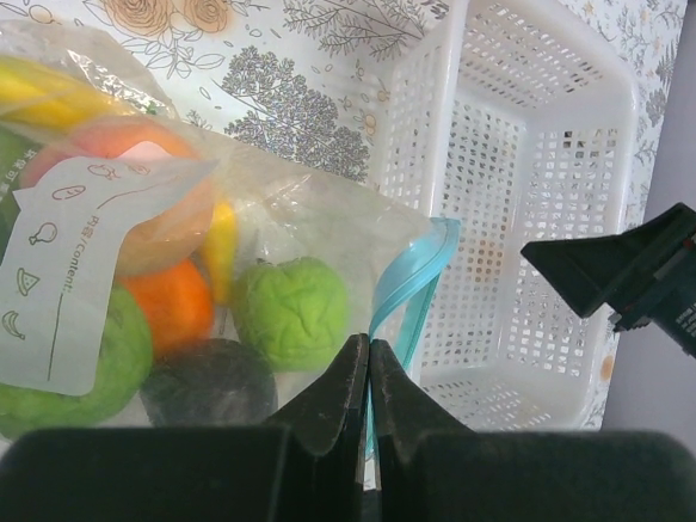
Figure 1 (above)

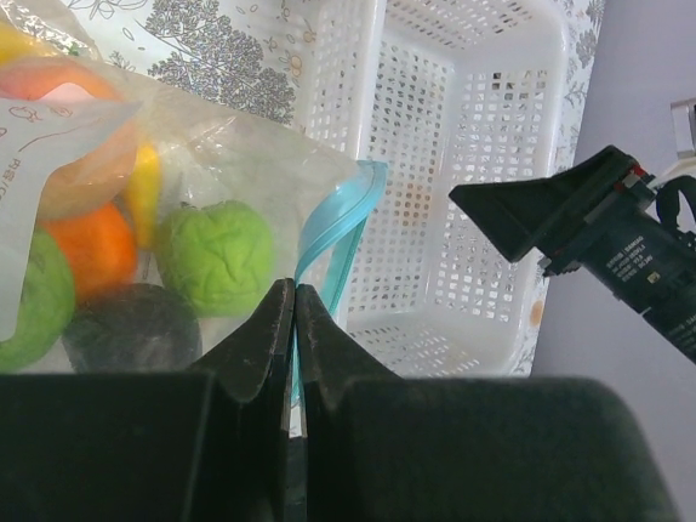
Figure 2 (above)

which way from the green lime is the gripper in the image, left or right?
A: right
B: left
A
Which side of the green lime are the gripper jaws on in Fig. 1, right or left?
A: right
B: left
A
